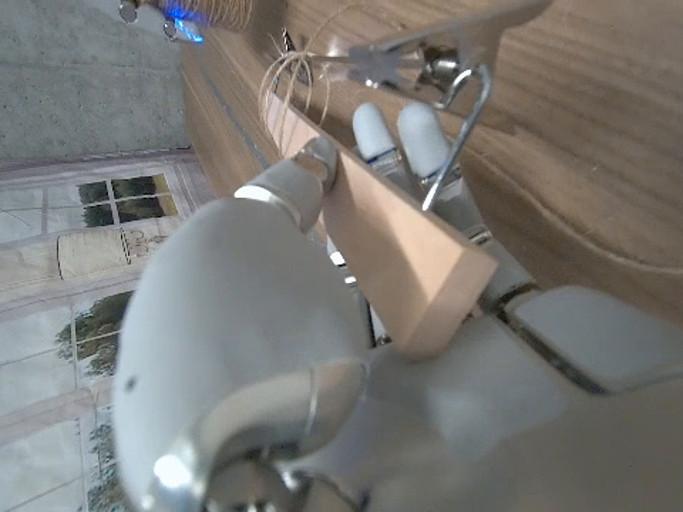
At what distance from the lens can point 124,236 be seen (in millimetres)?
653

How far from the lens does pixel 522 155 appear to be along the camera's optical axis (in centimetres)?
17.5

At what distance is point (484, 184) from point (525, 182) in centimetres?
2.4

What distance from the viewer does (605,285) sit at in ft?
0.508

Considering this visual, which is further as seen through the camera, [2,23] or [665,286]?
[2,23]

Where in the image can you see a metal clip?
(444, 71)

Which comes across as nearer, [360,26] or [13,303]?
[360,26]

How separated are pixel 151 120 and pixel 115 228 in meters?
0.380

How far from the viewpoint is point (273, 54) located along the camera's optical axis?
392 mm

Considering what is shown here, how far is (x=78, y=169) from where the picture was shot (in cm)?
77.1

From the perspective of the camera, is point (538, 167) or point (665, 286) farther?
point (538, 167)

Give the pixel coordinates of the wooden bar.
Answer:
(401, 256)

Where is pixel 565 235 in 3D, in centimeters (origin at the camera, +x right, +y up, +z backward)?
(11.3, 0.9, -16.5)

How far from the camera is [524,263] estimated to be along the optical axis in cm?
18.4

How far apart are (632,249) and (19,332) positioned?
719mm

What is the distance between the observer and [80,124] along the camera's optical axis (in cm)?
80.8

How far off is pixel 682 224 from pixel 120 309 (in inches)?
26.52

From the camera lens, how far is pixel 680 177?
0.129 m

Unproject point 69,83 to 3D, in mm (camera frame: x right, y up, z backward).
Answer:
(-661, 384, -751)
